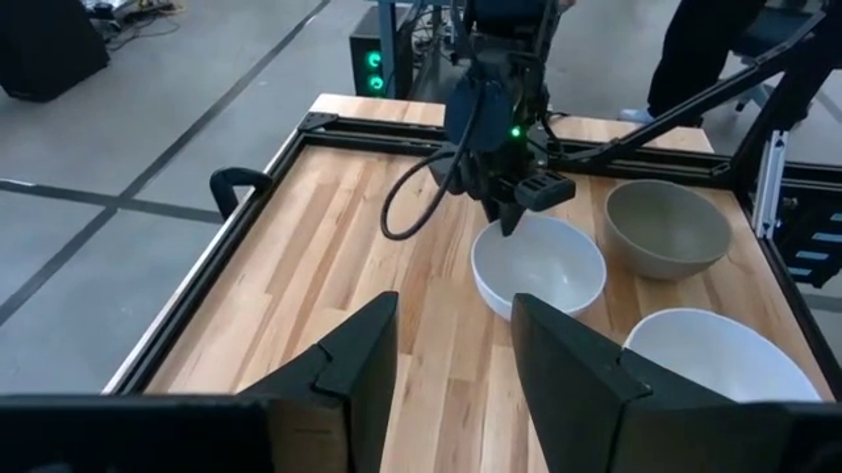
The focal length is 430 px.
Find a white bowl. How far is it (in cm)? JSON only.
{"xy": [545, 263], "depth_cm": 54.2}
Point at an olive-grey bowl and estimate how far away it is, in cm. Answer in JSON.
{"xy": [667, 229], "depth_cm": 57.8}
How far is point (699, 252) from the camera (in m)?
0.536
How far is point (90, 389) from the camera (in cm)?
138.5
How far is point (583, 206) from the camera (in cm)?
65.6
